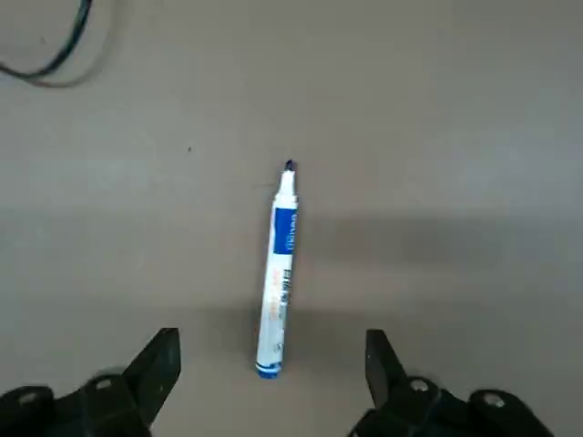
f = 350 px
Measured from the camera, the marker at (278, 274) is 219 mm away.
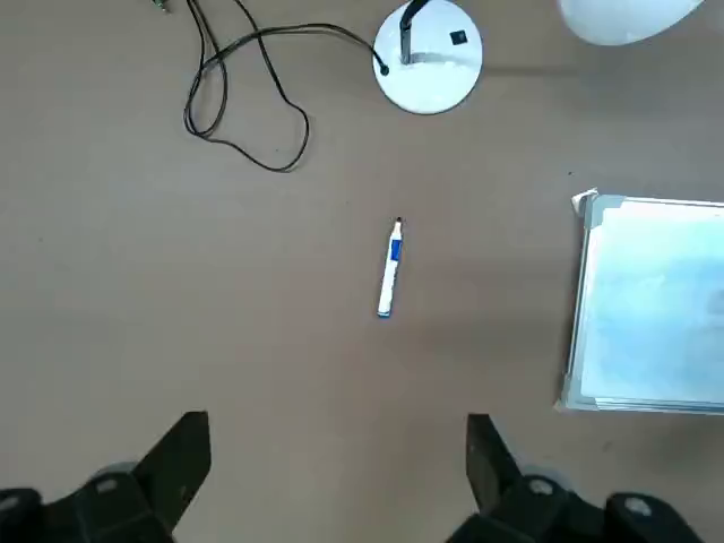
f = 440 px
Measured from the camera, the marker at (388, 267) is 594 mm away.
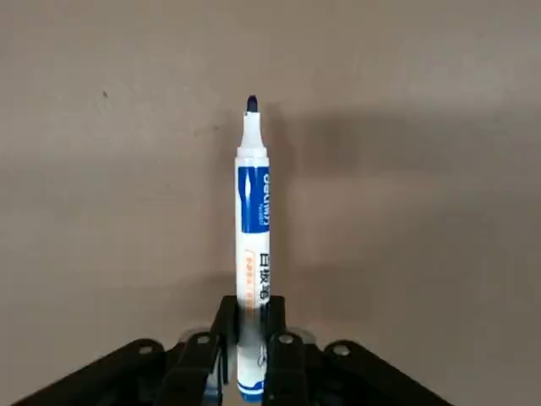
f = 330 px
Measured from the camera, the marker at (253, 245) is 137 mm away.
